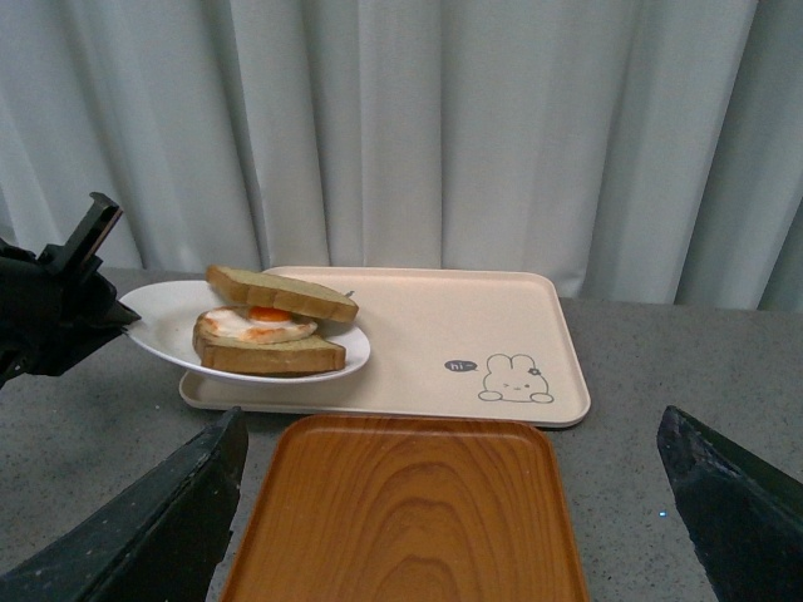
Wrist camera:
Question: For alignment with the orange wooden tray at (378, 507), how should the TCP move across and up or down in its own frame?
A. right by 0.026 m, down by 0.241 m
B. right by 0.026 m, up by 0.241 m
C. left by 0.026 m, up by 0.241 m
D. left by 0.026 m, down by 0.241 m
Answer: D. left by 0.026 m, down by 0.241 m

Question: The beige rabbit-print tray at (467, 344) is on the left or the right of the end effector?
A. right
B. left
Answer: A. right

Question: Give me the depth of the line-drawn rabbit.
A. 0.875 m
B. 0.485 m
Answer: B. 0.485 m

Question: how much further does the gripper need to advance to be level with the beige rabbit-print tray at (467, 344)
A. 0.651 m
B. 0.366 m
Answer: B. 0.366 m

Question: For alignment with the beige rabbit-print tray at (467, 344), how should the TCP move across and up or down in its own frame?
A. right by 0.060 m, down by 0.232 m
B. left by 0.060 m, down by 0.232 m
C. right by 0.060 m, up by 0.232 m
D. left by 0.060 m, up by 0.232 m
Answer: A. right by 0.060 m, down by 0.232 m

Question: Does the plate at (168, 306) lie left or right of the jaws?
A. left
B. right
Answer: A. left

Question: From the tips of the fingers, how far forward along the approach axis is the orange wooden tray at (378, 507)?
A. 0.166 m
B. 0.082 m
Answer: A. 0.166 m

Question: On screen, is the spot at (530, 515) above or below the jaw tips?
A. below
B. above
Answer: A. below

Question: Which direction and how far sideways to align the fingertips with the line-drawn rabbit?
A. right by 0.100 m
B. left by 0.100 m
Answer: A. right by 0.100 m

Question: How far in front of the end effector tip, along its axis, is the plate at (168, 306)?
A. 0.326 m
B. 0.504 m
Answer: A. 0.326 m

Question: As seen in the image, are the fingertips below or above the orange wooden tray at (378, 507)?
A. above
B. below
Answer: A. above

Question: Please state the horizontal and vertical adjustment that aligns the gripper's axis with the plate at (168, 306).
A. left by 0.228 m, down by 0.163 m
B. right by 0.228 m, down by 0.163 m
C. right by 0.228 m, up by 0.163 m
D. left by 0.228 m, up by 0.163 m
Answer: A. left by 0.228 m, down by 0.163 m

